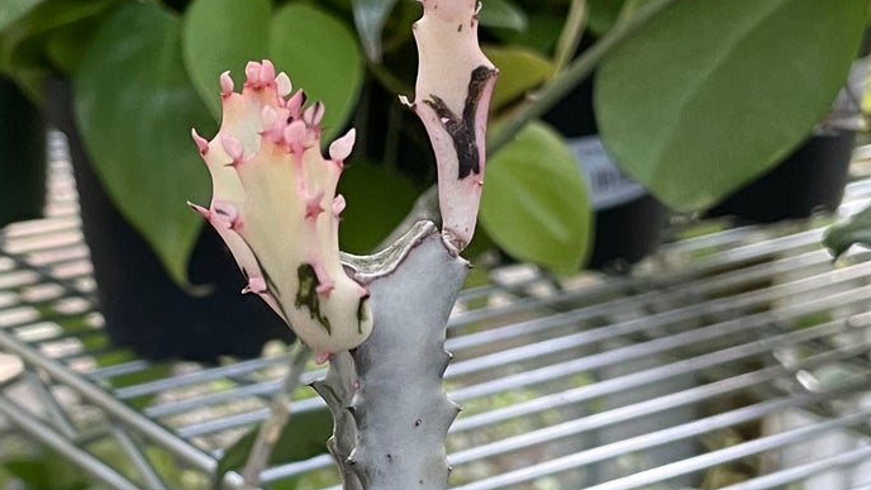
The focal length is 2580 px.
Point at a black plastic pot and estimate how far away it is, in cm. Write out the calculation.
Position in the image: (148, 282)
Edge pixels: (46, 93), (232, 355)
Size in pixels = √((232 - 46)² + (355 - 93)²) = 321 px
Physical size ≈ 9.1 cm
Distance from the camera = focal length × physical size / size in pixels = 2580 × 9.1 / 321 = 73.1 cm
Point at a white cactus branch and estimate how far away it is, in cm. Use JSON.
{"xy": [399, 279], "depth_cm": 38.3}
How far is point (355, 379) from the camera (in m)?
0.391
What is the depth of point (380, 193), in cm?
70.8
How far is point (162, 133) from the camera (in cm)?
67.1
